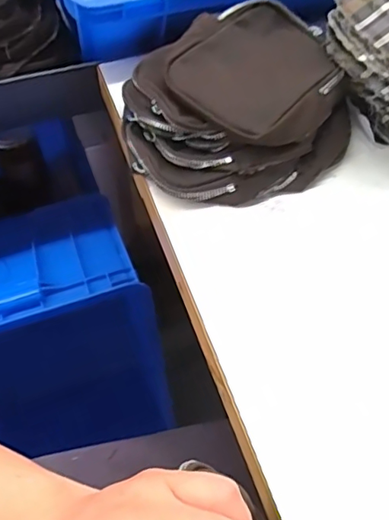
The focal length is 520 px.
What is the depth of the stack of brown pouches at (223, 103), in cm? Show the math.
Endpoints: (123, 113), (350, 113)
True size ~ 19.4 cm
Size in pixels = 350 - 123 = 227 px
Depth = focal length * true size / size in pixels = 520 * 19.4 / 227 = 44.4 cm
